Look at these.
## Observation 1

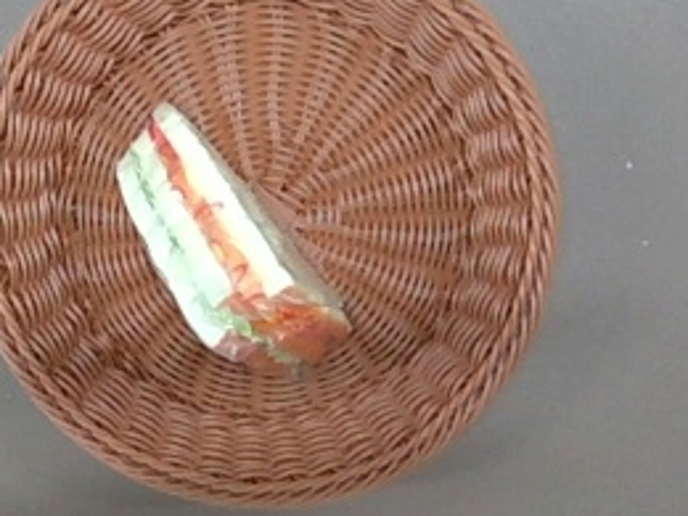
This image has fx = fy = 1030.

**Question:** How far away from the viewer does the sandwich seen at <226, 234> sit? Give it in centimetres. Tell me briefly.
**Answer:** Somewhere near 45.8cm.

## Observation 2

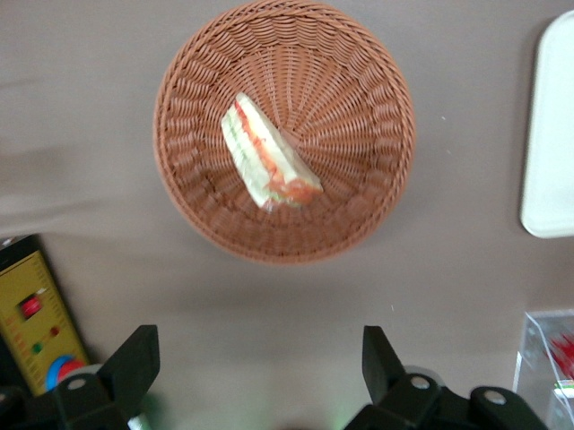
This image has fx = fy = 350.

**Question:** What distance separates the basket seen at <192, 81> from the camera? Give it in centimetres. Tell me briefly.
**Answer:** 38.9cm, roughly.

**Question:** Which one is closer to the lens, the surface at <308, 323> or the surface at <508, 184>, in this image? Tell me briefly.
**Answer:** Looks like the surface at <508, 184>.

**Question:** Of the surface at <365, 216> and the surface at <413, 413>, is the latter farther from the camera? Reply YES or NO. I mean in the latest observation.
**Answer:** NO

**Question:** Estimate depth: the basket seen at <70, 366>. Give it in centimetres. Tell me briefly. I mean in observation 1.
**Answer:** Maybe 53.3cm.

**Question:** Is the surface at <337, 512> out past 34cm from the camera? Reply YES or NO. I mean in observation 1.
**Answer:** YES

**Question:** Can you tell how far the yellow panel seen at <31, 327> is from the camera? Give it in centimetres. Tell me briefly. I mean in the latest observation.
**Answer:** 46.4cm from the camera.

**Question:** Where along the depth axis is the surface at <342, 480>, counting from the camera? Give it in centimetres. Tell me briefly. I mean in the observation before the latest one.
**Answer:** 52.4cm, roughly.

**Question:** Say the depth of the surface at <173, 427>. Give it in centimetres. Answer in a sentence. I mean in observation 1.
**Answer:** I'd say 54.9cm.

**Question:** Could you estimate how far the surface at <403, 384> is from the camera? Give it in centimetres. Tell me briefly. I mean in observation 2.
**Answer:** Looks like 10.3cm.

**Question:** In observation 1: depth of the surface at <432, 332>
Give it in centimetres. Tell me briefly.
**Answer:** 55.7cm from the camera.

